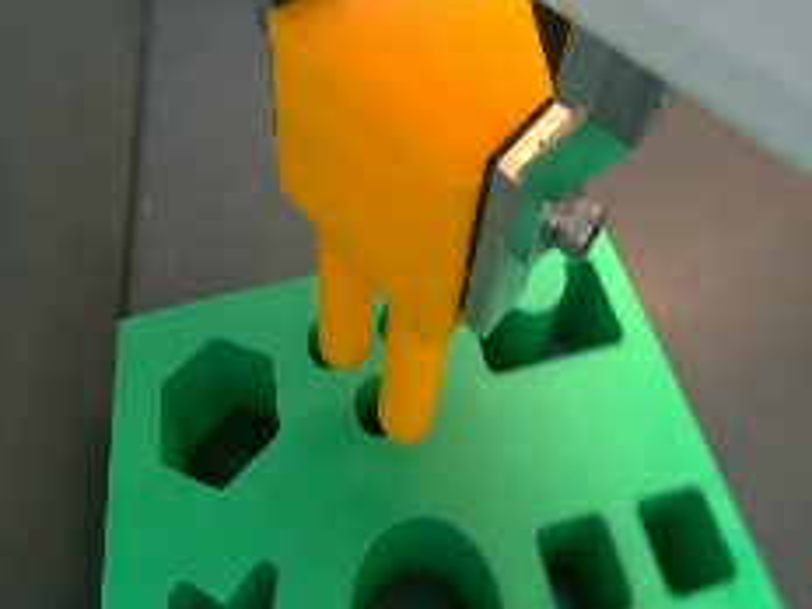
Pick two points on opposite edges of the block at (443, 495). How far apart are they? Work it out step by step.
True size ≈ 23.3 cm
Opposite edges: (110, 495), (726, 495)
Size in pixels = 726 - 110 = 616 px
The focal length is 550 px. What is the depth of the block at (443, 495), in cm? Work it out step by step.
Distance = focal length × true size / size in pixels = 550 × 23.3 / 616 = 20.8 cm
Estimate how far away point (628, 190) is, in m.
0.341
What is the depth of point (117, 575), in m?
0.198
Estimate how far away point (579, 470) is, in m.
0.208
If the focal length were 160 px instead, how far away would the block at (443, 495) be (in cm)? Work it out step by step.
Distance = focal length × true size / size in pixels = 160 × 23.3 / 616 = 6.1 cm
